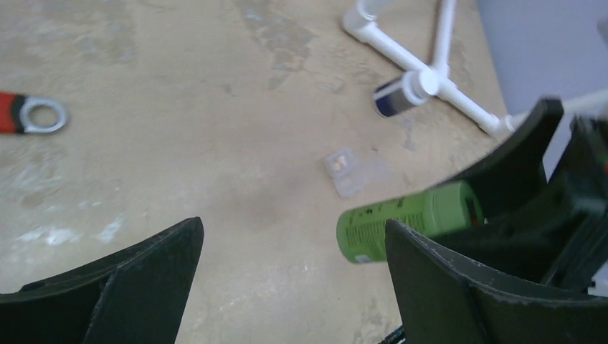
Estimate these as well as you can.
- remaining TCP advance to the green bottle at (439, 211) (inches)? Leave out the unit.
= 1.6
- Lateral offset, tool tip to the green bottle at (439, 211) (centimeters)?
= right by 9.7
